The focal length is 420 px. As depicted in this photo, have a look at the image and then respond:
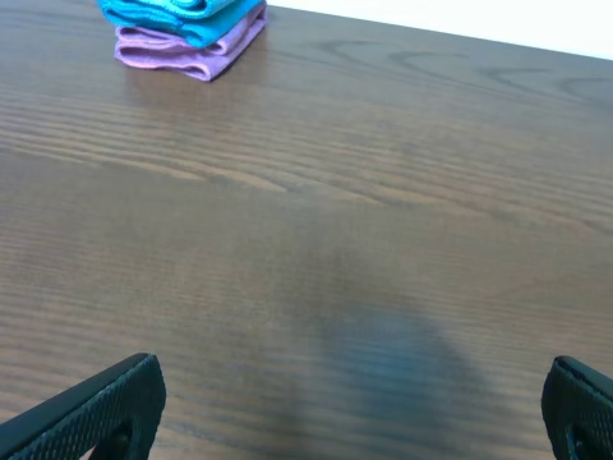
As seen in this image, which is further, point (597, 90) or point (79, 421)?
point (597, 90)

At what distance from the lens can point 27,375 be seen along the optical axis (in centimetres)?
22.1

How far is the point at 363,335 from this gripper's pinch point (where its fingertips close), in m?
0.152

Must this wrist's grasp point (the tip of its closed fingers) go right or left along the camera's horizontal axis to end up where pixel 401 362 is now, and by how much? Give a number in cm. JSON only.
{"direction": "right", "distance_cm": 4.6}

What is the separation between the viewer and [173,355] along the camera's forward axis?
0.230 m

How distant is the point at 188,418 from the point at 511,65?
524 mm

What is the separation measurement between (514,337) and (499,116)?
0.263m

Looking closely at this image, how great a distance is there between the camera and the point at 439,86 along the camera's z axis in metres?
0.449

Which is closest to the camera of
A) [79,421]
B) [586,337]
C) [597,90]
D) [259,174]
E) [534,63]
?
[79,421]

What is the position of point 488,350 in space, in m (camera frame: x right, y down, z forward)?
(0.110, 0.073, 0.239)

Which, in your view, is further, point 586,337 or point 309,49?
point 309,49

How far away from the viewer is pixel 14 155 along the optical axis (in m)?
0.328

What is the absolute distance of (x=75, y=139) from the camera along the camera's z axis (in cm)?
34.5

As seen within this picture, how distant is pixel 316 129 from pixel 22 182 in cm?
22.5

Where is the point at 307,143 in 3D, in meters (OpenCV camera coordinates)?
(0.002, -0.075, 0.362)

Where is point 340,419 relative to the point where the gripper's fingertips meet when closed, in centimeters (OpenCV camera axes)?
(0.9, 6.3, 11.6)

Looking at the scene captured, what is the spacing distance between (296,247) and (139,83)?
243 millimetres

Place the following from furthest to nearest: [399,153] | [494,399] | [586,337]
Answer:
[399,153]
[586,337]
[494,399]

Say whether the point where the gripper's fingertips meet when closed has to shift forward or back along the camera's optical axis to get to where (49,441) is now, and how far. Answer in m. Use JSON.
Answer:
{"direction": "back", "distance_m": 0.029}

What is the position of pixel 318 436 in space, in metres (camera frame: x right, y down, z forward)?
(0.006, 0.102, 0.205)

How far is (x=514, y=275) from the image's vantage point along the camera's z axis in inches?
10.94

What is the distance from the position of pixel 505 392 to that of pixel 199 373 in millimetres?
168

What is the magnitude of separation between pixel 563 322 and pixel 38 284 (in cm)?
32.4

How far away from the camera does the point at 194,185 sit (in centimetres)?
31.8

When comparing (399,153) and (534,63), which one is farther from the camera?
(534,63)

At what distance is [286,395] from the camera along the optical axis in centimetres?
21.8

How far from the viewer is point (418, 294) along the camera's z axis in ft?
0.864
